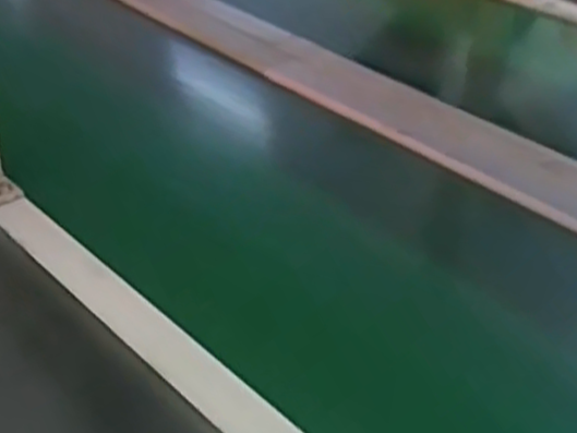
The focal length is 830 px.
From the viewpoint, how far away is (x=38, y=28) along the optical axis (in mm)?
1185

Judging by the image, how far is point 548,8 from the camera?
1092mm

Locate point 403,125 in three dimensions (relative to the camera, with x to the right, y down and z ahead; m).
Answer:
(0.111, -0.089, 0.816)

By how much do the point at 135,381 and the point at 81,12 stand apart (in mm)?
780

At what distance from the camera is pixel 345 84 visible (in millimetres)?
858

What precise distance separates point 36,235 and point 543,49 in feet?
2.729

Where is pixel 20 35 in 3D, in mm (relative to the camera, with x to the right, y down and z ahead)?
(-377, -254, 1140)

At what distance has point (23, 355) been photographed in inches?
19.79

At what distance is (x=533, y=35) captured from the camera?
116.6 centimetres

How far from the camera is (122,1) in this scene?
111.1 centimetres

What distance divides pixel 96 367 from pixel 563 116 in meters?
0.945

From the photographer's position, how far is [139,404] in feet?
1.564

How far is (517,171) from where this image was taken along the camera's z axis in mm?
767

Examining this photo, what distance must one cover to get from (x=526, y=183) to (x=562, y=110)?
0.531m

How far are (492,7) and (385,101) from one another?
16.13 inches

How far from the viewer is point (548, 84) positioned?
4.014ft

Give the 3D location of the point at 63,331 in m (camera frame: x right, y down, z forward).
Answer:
(-0.142, 0.072, 0.521)
